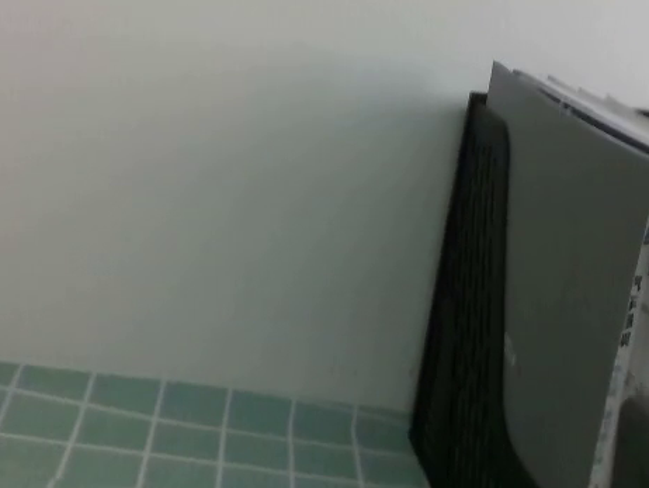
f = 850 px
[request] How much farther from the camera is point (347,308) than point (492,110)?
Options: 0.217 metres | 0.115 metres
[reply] 0.115 metres
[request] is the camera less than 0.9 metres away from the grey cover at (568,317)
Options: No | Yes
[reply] Yes
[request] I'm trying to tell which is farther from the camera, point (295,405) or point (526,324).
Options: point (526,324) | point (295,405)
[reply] point (295,405)
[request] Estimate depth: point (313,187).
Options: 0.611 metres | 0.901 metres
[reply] 0.611 metres
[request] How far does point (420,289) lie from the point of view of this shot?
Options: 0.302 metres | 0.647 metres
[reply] 0.647 metres
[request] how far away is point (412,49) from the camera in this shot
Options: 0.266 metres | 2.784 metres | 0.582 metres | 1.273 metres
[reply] 0.582 metres
